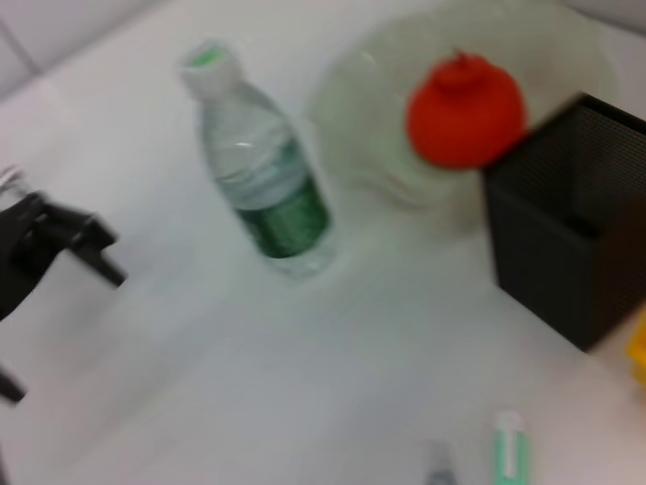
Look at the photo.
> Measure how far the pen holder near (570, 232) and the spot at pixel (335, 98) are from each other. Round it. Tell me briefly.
Around 26 centimetres, point to point.
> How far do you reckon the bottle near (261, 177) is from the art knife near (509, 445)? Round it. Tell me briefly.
roughly 21 centimetres
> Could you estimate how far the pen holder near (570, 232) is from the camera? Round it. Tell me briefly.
28 centimetres, roughly.
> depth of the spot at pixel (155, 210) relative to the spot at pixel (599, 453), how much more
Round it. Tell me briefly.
Close to 23 centimetres.
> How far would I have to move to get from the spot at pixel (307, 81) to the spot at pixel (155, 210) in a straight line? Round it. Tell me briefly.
Roughly 19 centimetres in a straight line.
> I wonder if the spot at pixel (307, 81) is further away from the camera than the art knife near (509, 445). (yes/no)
Yes
